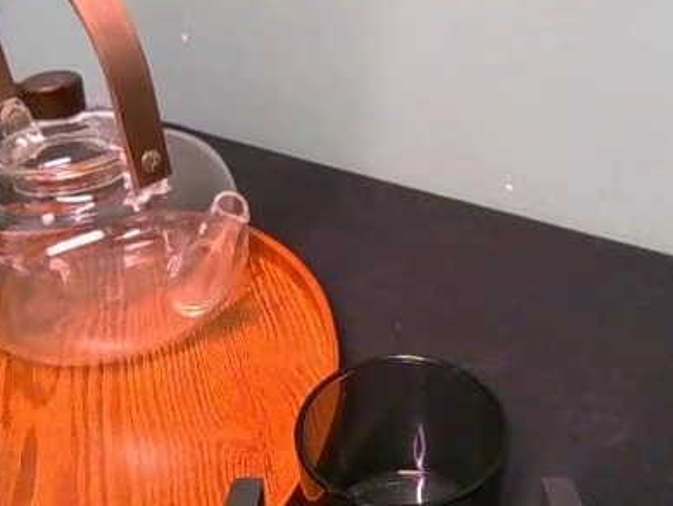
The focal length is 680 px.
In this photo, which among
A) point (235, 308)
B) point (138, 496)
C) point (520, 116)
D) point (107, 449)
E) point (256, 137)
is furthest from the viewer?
point (256, 137)

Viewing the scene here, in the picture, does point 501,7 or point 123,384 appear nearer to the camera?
point 123,384

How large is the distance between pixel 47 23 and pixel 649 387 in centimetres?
64.3

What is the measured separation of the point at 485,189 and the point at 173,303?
22.6 centimetres

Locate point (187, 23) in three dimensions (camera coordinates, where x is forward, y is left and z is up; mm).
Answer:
(557, 117, 181)

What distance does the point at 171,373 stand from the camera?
317 mm

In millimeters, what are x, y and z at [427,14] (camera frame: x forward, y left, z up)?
(415, -55, 143)

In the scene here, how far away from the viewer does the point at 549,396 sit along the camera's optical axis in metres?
0.285

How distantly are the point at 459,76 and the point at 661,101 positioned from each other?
0.121 metres

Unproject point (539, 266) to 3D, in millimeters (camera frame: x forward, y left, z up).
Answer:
(374, -113, -8)

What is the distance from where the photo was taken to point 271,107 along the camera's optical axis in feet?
1.757

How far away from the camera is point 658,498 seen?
0.770ft

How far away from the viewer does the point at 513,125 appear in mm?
409

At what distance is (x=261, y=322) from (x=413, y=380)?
5.09 inches

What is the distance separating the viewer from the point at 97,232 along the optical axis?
0.297m

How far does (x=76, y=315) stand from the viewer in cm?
30.3

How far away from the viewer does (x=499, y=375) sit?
0.300 meters

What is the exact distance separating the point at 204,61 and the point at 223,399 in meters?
0.347

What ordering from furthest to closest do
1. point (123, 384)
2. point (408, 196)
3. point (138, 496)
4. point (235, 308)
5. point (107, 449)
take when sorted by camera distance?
1. point (408, 196)
2. point (235, 308)
3. point (123, 384)
4. point (107, 449)
5. point (138, 496)

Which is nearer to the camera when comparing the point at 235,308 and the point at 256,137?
the point at 235,308

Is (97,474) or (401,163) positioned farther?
(401,163)

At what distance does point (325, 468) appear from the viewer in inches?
9.05

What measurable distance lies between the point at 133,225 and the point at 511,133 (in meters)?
0.232
